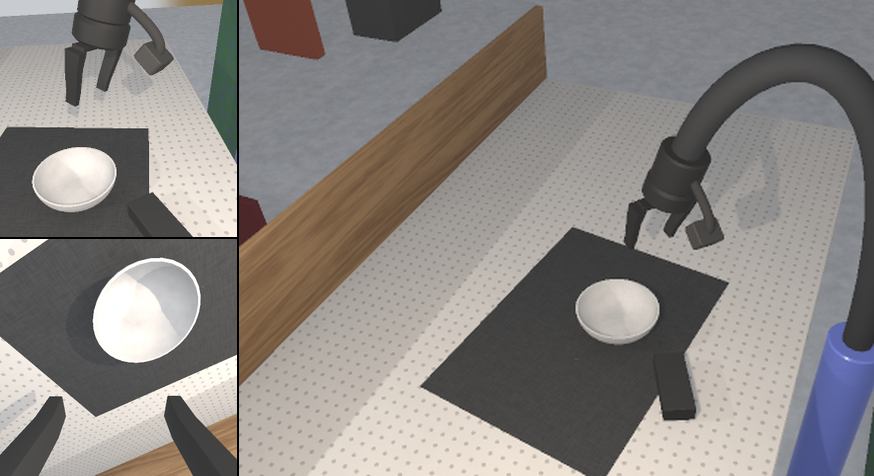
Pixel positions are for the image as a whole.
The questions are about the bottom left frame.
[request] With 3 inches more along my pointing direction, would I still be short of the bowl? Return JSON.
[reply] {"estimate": true}
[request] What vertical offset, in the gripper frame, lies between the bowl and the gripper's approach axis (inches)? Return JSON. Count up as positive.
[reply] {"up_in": 1.4}
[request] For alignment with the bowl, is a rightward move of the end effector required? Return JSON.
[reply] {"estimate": true}
